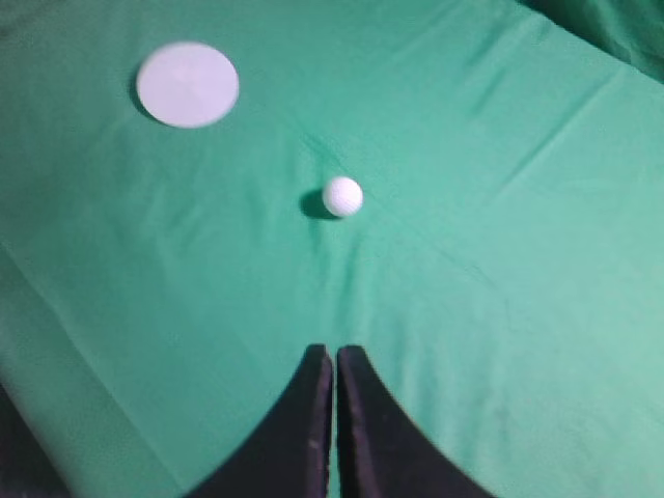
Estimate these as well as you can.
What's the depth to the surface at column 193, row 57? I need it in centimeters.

64.9 centimeters.

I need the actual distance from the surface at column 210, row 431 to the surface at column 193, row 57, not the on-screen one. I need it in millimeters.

449 millimeters.

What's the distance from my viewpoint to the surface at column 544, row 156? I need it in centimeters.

57.7 centimeters.

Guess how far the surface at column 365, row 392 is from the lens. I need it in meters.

0.091 meters.

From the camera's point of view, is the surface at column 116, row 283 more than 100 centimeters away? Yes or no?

No.

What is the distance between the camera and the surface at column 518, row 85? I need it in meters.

0.629 meters.

